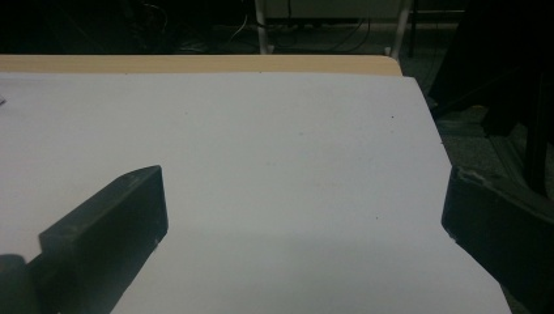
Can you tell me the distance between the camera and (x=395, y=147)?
27.4cm

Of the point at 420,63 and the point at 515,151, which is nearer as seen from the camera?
the point at 515,151

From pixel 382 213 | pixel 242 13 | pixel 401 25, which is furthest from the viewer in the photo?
pixel 242 13

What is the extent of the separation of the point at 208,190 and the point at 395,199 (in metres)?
0.159

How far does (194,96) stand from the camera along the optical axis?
35.4 cm

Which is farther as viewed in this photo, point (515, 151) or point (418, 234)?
point (515, 151)

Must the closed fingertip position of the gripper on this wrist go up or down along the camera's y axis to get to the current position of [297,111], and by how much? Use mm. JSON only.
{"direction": "up", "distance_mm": 57}

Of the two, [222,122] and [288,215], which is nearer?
[288,215]

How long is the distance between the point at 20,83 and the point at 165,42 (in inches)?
55.58

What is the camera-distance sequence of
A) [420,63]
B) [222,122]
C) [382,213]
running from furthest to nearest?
[420,63]
[222,122]
[382,213]

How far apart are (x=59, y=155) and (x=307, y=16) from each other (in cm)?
134.7

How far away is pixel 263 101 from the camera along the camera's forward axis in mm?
337

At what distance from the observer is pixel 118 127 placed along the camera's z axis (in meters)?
0.323

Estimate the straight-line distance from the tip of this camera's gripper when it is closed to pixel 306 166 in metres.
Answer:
0.152

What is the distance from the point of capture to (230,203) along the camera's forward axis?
0.240 m

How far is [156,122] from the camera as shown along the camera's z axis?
0.324 m

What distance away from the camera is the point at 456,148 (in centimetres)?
111.0

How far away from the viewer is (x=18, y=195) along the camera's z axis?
0.859ft

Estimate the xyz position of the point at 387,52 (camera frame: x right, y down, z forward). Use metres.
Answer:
(0.602, -0.562, 1.536)

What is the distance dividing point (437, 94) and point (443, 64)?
0.120 meters

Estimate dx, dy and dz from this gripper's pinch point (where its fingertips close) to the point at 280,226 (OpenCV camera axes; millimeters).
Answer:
(-6, 49, 110)

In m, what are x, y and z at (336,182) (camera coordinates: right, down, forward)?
(0.052, 0.023, 0.248)

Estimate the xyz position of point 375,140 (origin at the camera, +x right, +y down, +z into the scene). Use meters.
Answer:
(0.098, -0.016, 0.281)

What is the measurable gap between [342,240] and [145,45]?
5.598 feet

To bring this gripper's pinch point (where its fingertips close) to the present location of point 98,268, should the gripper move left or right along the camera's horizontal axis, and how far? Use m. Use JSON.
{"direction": "left", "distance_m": 0.047}

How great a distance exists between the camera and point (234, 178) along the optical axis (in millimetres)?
259

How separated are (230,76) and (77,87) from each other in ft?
0.710
